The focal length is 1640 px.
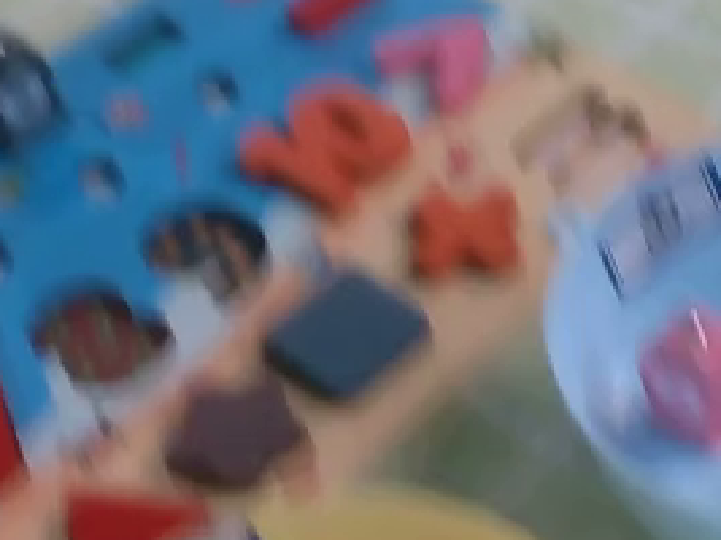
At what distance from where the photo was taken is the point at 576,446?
0.407 meters

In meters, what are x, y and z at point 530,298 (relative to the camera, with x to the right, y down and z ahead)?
(0.045, 0.008, 0.437)

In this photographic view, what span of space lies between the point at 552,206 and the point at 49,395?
144mm

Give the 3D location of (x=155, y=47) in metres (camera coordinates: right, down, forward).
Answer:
(-0.063, -0.069, 0.524)

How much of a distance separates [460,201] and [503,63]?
62 mm

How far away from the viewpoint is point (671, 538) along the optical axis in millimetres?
369

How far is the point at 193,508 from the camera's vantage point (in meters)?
0.400

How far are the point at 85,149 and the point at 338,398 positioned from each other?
12.7cm

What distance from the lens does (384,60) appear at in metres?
0.503

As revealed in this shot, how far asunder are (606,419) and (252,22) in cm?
20.4

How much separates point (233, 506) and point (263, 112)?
138 millimetres

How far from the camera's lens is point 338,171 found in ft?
1.549

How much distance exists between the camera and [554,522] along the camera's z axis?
39.6 cm

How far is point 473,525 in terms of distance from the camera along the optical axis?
34.9 centimetres

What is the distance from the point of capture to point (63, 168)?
1.617 feet

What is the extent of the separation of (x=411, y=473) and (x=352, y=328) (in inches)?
1.77

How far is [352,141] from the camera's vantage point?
1.567 feet

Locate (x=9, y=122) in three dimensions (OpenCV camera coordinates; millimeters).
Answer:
(-101, -42, 492)
